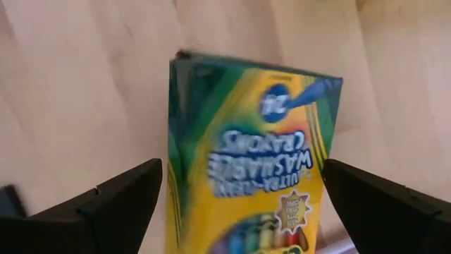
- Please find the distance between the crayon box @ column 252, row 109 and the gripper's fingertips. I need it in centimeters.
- About 3.3 centimeters from the crayon box @ column 252, row 109.
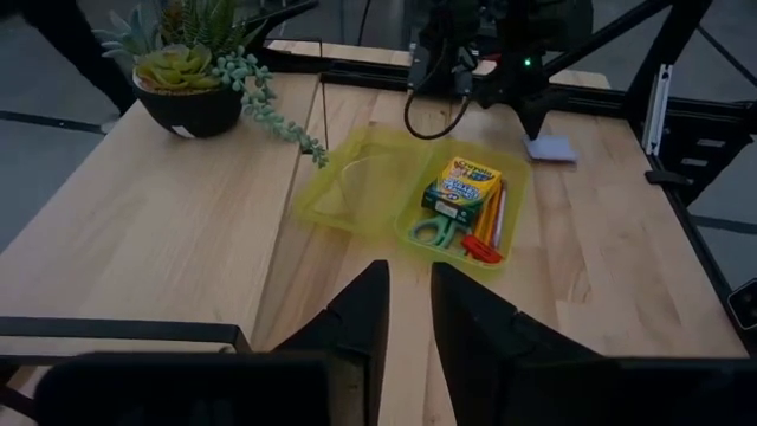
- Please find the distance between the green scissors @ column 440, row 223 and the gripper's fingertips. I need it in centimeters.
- About 40.0 centimeters from the green scissors @ column 440, row 223.
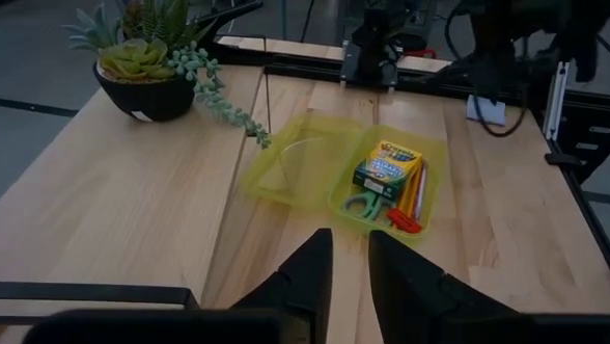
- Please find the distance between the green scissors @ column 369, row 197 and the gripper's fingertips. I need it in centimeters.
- About 40.0 centimeters from the green scissors @ column 369, row 197.
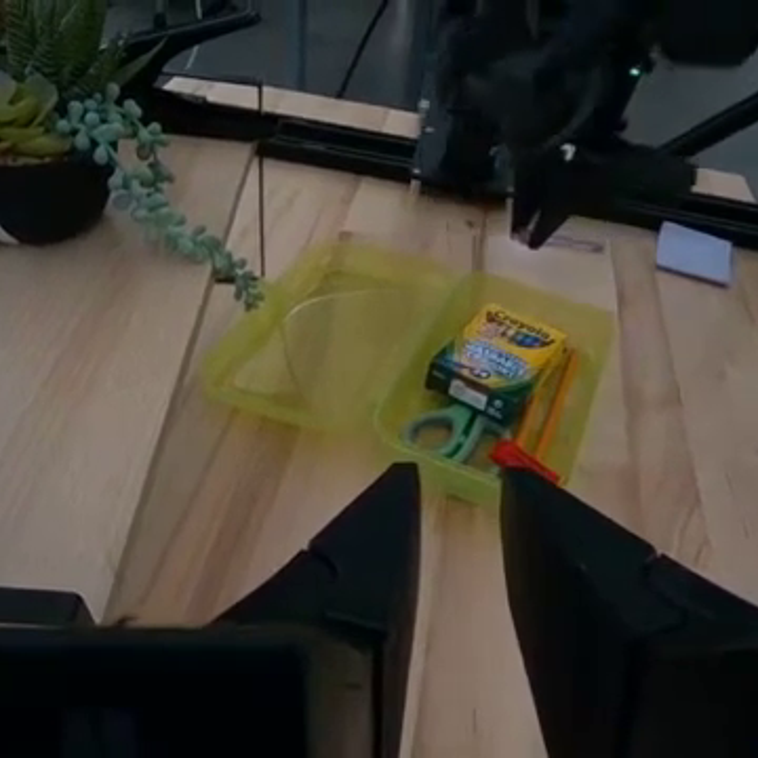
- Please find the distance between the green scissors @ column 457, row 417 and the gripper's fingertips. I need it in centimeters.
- About 40.2 centimeters from the green scissors @ column 457, row 417.
